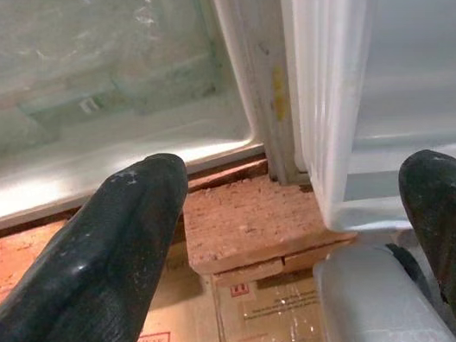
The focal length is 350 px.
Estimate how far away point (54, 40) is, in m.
0.341
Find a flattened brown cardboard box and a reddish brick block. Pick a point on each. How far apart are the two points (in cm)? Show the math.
Flattened brown cardboard box: at (263, 313), depth: about 52.1 cm
Reddish brick block: at (250, 225), depth: about 39.7 cm
Offset in the image plane: about 15.6 cm
Depth offset = 52.1 - 39.7 = 12.4 cm
Distance = sqrt(offset in the image plane^2 + depth offset^2) = sqrt(15.6^2 + 12.4^2) = 19.9 cm
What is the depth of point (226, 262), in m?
0.404
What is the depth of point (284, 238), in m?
0.385
